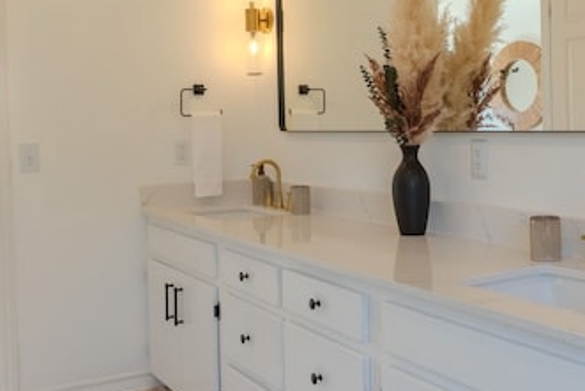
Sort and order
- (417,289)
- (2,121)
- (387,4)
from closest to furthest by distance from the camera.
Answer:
(417,289), (387,4), (2,121)

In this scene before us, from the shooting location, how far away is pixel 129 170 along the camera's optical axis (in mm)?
3505

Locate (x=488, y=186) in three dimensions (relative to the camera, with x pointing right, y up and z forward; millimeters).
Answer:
(623, 28, 2320)

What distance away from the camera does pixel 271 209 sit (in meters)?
3.42

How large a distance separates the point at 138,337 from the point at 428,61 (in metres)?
2.03

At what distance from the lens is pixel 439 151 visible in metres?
2.52

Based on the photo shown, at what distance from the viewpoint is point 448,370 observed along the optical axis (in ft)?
5.41

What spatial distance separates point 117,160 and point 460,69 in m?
1.78

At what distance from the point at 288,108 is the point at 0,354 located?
1.61 metres

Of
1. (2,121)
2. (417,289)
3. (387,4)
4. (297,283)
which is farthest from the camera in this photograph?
(2,121)

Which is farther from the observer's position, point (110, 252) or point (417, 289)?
point (110, 252)

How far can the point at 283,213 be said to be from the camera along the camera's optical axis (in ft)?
10.8

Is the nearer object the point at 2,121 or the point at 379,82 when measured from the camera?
the point at 379,82

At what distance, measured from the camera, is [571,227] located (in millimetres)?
2007

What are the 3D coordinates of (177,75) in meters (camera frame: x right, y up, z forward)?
(-0.54, 0.58, 3.55)

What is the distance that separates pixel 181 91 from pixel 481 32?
1734 mm

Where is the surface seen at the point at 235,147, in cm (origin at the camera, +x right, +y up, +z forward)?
(-28, 24, 372)

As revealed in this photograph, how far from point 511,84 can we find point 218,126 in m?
1.71

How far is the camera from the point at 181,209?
3.50 metres

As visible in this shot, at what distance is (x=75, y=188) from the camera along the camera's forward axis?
340cm

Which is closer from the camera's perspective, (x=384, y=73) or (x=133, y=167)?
(x=384, y=73)

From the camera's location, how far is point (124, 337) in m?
3.54

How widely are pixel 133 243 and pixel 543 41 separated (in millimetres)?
2189
